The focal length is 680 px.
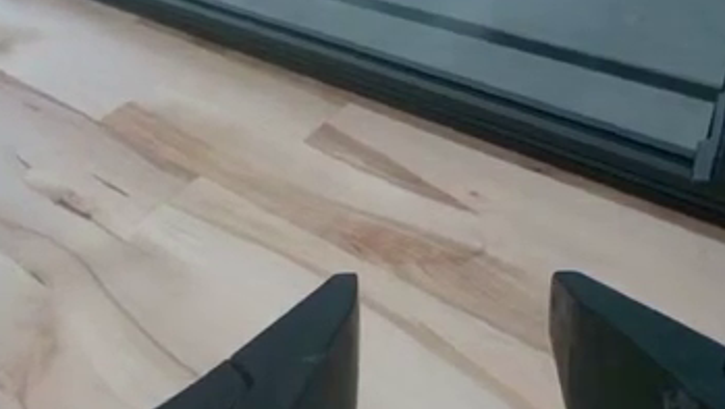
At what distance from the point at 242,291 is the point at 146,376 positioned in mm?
49

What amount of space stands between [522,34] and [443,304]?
195.6 centimetres

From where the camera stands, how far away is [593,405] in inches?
3.46

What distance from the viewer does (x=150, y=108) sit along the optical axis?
0.40 metres

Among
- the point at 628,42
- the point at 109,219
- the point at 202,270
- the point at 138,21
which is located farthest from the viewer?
the point at 628,42

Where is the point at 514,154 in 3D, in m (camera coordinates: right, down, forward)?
(0.074, -0.025, 0.327)

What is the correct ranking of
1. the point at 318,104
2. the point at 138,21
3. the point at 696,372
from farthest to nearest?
the point at 138,21 → the point at 318,104 → the point at 696,372

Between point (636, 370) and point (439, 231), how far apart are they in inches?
8.72

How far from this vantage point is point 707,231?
27.7cm

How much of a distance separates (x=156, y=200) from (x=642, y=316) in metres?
0.28

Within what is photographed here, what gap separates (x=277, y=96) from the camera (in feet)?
1.28

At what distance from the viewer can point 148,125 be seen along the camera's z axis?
384mm

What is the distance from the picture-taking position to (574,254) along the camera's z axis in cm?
27.8

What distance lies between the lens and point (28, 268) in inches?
12.22

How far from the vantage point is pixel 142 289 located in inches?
11.50

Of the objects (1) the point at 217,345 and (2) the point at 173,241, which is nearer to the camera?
(1) the point at 217,345

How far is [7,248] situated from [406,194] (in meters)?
0.19

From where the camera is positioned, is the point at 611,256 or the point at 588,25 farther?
the point at 588,25

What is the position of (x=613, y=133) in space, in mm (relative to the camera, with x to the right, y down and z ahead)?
(118, -33, 310)

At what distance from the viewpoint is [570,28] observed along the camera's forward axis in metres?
2.06

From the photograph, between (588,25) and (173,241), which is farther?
(588,25)

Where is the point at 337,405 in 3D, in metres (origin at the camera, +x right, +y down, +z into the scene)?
(-0.003, 0.025, 0.084)

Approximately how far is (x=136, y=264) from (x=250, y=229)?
0.05 m
